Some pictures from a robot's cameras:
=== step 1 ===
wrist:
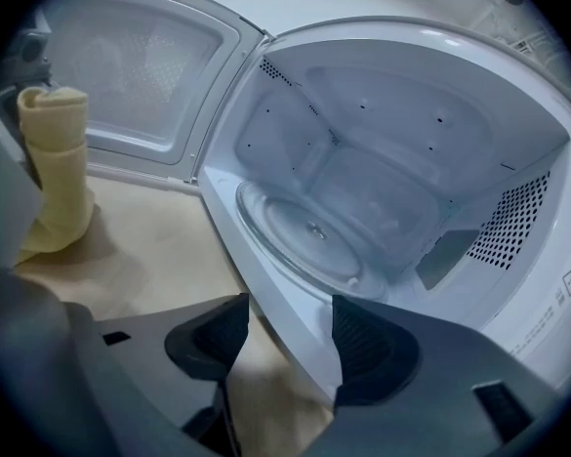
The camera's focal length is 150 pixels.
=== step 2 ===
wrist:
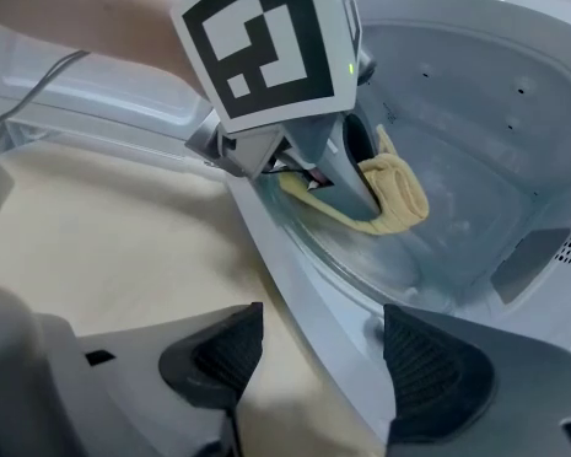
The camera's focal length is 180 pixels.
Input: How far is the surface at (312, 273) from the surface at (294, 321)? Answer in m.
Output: 0.048
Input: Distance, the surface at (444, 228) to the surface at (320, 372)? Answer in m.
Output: 0.282
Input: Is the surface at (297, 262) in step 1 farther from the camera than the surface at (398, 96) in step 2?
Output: No.
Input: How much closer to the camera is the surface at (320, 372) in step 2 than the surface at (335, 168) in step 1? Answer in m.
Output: 0.227
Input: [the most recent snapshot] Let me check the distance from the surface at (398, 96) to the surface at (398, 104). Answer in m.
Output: 0.026
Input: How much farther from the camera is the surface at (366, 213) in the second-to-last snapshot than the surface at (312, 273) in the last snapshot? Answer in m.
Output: 0.188
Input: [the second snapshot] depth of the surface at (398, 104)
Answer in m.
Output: 0.236
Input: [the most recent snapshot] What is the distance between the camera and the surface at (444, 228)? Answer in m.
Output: 0.234
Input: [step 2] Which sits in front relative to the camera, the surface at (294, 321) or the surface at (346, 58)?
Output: surface at (346, 58)
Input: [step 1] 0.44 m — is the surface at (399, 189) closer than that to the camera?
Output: Yes.
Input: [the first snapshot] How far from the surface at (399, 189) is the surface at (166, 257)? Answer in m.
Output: 0.383
